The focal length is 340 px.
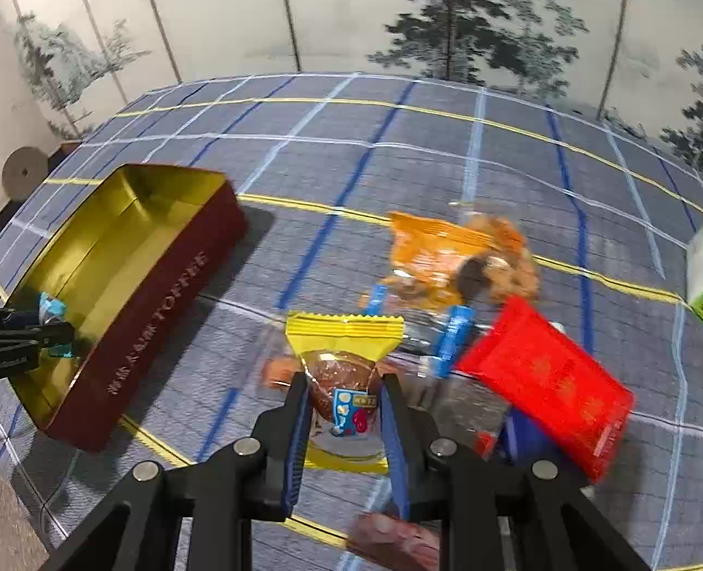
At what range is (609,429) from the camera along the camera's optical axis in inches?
5.04

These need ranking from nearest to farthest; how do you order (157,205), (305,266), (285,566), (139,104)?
(285,566) → (305,266) → (157,205) → (139,104)

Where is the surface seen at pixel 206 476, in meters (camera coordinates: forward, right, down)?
(0.064, -0.033, 0.044)

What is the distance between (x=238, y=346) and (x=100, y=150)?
535 millimetres

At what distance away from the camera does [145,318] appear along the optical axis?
0.626 feet

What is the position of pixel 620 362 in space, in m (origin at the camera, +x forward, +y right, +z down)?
(0.173, 0.186, 0.052)

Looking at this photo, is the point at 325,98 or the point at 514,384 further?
the point at 325,98

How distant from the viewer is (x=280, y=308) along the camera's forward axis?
22.2 centimetres

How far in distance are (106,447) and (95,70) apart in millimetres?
1787

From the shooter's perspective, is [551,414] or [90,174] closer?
[551,414]

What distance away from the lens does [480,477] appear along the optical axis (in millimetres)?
64

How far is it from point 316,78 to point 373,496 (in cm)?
56.2

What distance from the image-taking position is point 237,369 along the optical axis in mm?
198

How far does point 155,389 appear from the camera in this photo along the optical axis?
19.2 centimetres

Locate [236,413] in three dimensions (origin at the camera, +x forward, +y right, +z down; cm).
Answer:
(18.1, -6.7, 7.5)

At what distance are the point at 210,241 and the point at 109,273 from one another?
0.427 ft

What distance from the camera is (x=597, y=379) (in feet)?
0.475

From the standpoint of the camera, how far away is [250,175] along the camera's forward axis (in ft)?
1.052

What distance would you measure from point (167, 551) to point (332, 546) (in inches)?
4.75

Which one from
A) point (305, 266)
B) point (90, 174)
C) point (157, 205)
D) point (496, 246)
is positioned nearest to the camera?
point (496, 246)

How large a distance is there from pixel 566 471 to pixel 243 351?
0.205 metres

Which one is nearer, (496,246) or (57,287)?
(496,246)

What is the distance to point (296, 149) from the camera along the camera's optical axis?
1.122 feet
